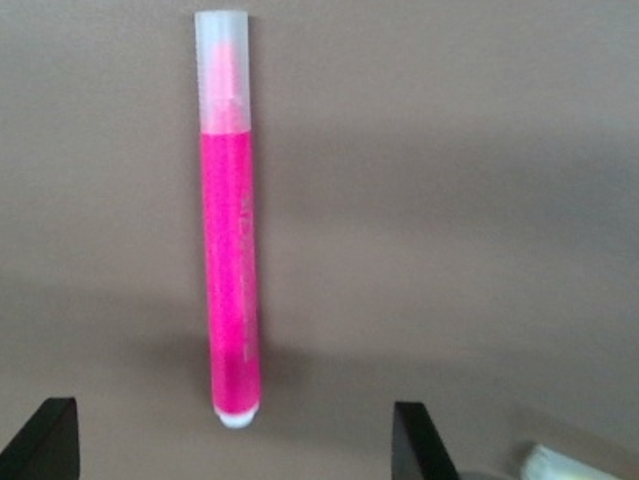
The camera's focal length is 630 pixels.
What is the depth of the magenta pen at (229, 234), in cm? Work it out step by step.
True span ≈ 13.2 cm
Edges: (221, 10), (236, 426)
Span in pixels = √((236 − 221)² + (426 − 10)²) = 416 px
Depth = focal length × true span ÷ span in pixels = 630 × 13.2 ÷ 416 = 20.0 cm
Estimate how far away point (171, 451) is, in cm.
22.4
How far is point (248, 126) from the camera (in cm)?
19.1
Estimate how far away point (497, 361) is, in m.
0.21
